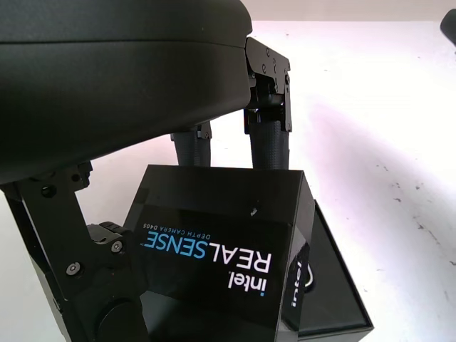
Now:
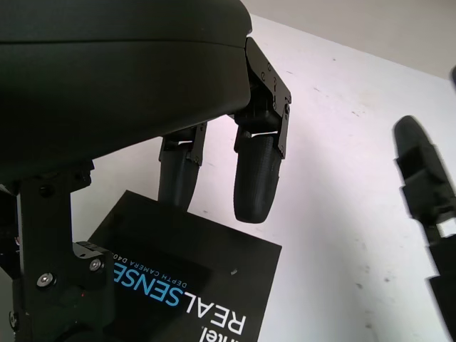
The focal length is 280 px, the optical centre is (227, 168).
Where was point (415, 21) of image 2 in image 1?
out of view
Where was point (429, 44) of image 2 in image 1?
out of view
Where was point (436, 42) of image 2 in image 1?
out of view
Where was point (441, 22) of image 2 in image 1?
out of view
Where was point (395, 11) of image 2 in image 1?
out of view
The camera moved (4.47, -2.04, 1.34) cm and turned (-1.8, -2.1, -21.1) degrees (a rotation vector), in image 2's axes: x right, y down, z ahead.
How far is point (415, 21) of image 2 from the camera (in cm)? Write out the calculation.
In image 1: out of view, so can't triangulate
Depth by eye ~ 37.1 cm
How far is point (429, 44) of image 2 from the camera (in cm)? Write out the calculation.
In image 1: out of view, so can't triangulate
Depth by eye ~ 38.8 cm
